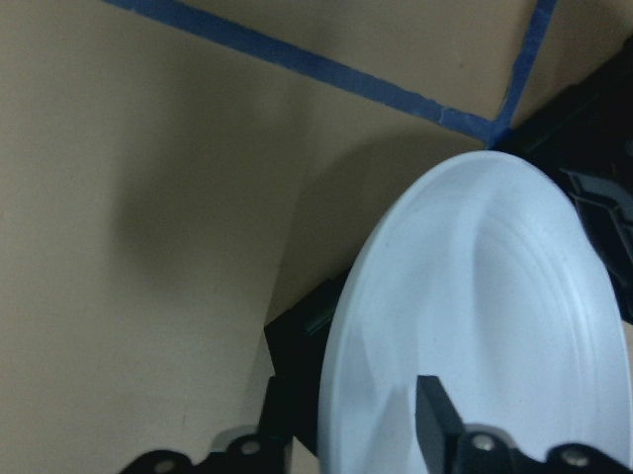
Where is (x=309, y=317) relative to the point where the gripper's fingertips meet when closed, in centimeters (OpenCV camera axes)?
(-1.7, -2.1, 5.3)

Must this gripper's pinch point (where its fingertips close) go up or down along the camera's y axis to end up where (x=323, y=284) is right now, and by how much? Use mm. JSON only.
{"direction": "up", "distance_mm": 35}

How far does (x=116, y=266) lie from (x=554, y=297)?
200 mm

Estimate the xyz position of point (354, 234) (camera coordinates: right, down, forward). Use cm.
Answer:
(1.7, -0.2, 21.8)

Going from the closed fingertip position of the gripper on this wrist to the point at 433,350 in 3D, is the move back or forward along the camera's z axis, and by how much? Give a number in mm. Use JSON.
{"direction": "forward", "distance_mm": 30}

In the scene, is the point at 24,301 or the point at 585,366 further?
the point at 585,366

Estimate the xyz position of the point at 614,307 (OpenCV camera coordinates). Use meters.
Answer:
(0.140, 0.033, 0.216)

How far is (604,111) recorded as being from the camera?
0.705 ft

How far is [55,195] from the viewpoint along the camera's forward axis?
18.3 cm

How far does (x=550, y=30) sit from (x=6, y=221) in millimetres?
252

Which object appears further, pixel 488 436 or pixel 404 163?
pixel 404 163

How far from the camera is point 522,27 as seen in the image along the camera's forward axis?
0.21 meters

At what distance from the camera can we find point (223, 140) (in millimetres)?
193

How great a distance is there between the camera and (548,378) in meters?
0.22

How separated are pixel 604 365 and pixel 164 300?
0.682ft

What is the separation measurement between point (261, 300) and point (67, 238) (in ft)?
0.28

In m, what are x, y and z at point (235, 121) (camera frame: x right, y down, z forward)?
(-0.035, -0.049, 0.192)

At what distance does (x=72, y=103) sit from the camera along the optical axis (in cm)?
17.6

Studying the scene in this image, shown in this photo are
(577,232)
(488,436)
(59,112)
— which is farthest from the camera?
(577,232)

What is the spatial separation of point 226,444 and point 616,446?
0.642 feet

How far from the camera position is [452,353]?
0.646ft

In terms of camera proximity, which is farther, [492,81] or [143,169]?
[492,81]

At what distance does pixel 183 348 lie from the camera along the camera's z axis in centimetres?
21.3

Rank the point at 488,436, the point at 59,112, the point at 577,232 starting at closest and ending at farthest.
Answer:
the point at 488,436
the point at 59,112
the point at 577,232

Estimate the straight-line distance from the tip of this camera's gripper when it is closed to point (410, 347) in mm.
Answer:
36

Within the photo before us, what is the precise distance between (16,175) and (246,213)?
0.09m

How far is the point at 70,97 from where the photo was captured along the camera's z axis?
175 millimetres
